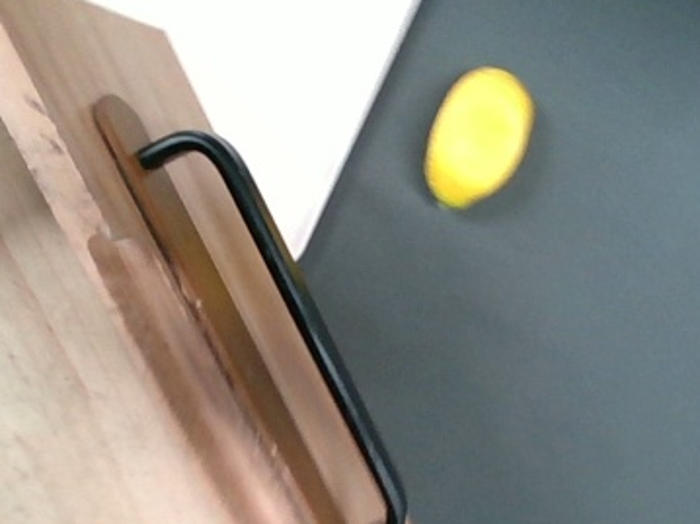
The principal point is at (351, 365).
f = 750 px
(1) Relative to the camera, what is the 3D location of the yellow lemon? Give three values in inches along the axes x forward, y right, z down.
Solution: (17.4, 3.0, -5.3)
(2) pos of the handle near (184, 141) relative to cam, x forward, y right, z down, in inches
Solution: (7.7, -1.7, -2.3)
